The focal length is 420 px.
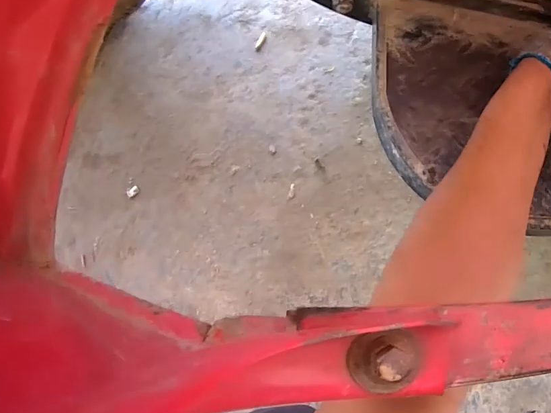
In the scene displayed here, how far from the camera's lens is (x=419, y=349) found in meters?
0.113

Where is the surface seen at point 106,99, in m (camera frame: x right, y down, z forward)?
(-0.345, -0.201, 0.747)

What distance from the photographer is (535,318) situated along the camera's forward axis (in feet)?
0.378

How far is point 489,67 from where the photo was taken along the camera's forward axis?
37.7 cm

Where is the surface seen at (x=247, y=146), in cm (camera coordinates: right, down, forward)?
(-5.1, -10.1, 70.2)

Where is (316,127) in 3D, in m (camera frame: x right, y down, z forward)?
(0.065, -0.132, 0.689)

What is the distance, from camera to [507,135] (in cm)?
27.1

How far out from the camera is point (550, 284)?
0.595 m

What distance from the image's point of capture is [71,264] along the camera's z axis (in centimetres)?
68.8

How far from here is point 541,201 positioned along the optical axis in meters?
0.339

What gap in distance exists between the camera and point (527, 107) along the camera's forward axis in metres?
0.276

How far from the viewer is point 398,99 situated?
0.374 metres
